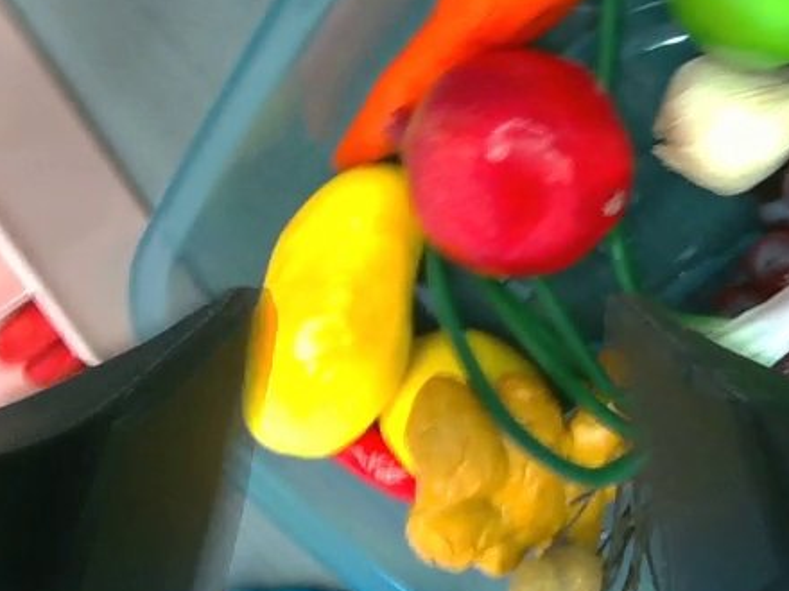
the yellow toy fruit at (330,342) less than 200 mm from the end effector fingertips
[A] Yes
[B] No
A

